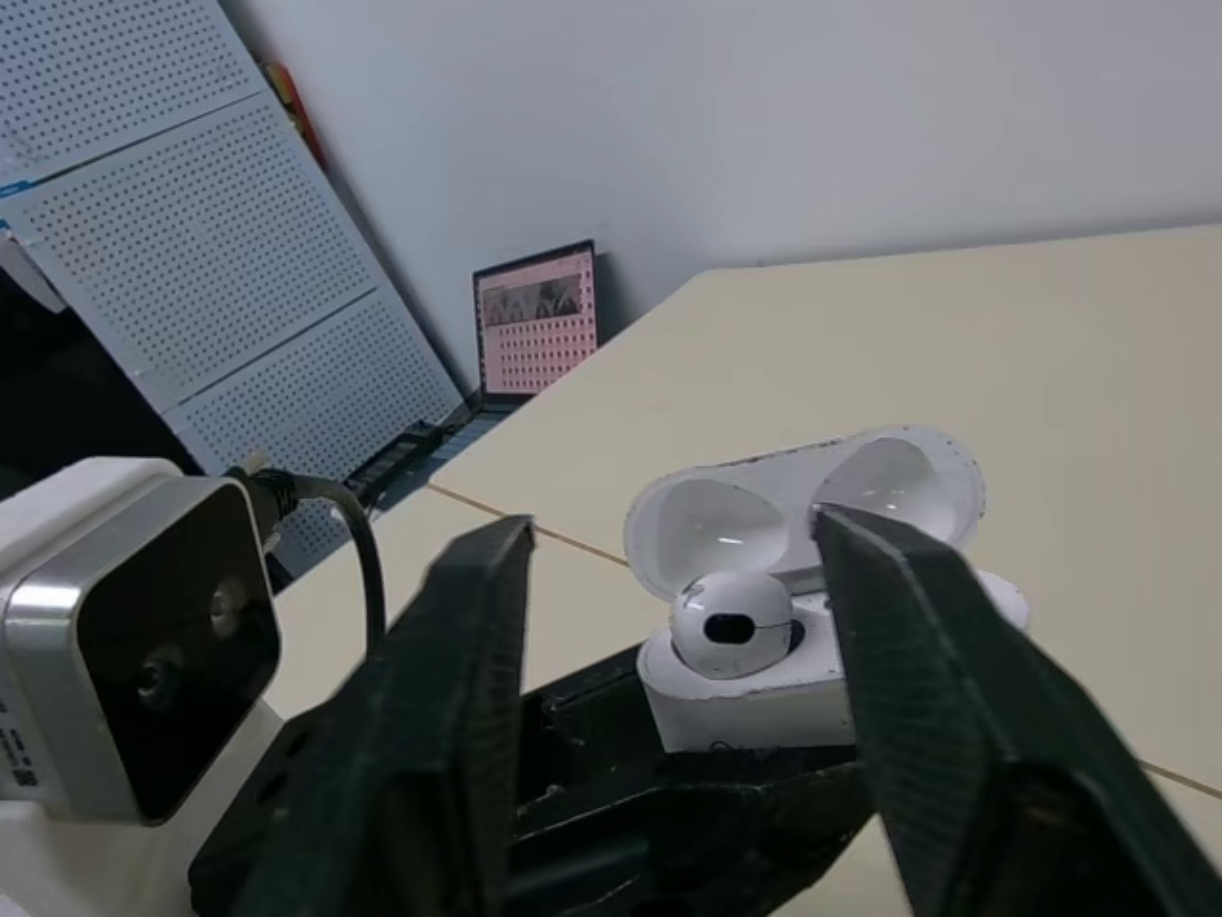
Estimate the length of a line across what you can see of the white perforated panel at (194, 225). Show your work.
Real size ≈ 43.9 cm
Opposite edges: (69, 304), (308, 155)
Size in the image = √((308 − 69)² + (304 − 155)²) = 282 px
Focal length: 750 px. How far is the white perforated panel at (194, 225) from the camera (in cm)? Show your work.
Depth = focal length × real size / size in the image = 750 × 43.9 / 282 = 116.8 cm
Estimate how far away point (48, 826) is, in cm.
10.1
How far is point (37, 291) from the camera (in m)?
1.146
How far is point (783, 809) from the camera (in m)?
0.090
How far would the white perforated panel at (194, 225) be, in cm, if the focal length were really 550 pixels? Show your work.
Depth = focal length × real size / size in the image = 550 × 43.9 / 282 = 85.6 cm
